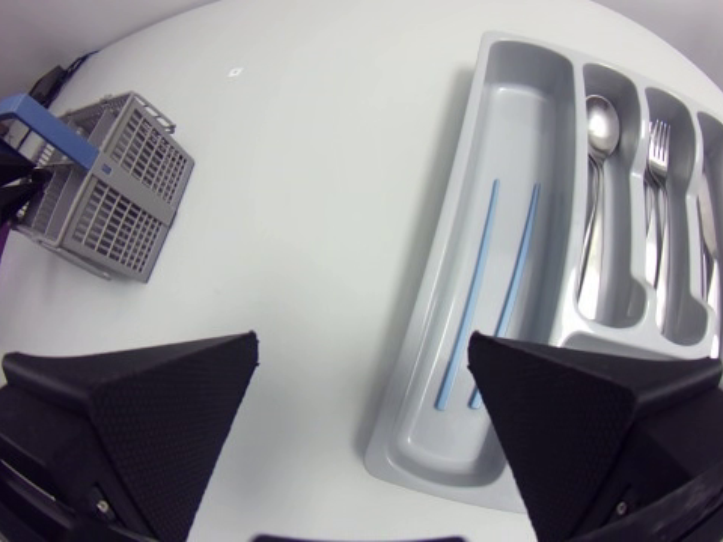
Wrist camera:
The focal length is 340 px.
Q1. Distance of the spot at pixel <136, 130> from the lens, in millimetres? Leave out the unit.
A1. 229

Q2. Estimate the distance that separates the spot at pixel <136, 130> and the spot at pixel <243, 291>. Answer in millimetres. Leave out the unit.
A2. 171

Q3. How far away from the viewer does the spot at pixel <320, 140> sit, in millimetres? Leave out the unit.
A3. 299

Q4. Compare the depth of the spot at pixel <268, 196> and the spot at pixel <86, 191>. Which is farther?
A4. spot at pixel <268, 196>

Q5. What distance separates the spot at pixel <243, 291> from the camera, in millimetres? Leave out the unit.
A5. 269

